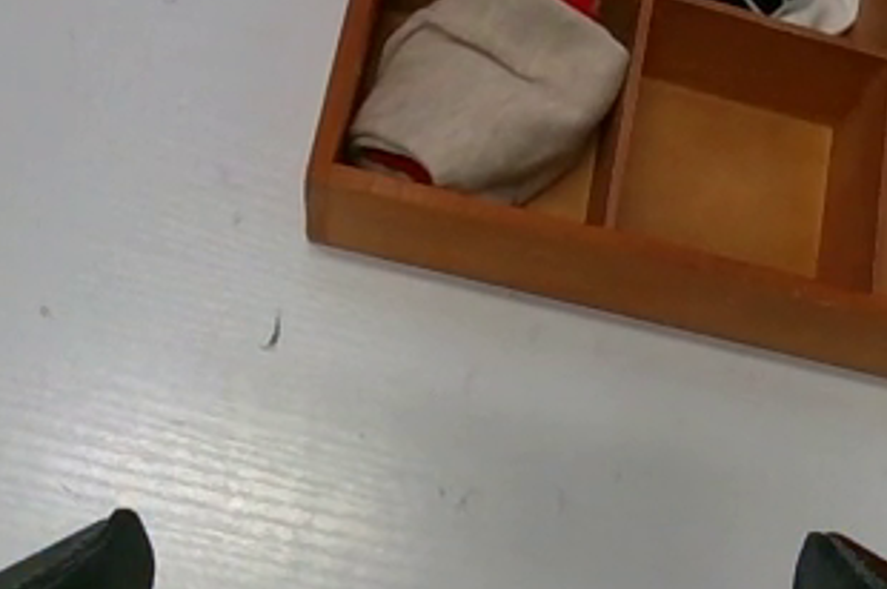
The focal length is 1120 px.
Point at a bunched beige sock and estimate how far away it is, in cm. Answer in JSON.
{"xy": [487, 84], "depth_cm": 33.2}
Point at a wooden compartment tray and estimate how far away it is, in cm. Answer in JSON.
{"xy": [708, 284], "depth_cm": 34.2}
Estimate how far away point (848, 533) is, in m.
0.37
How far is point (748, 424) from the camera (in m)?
0.38
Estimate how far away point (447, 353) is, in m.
0.36
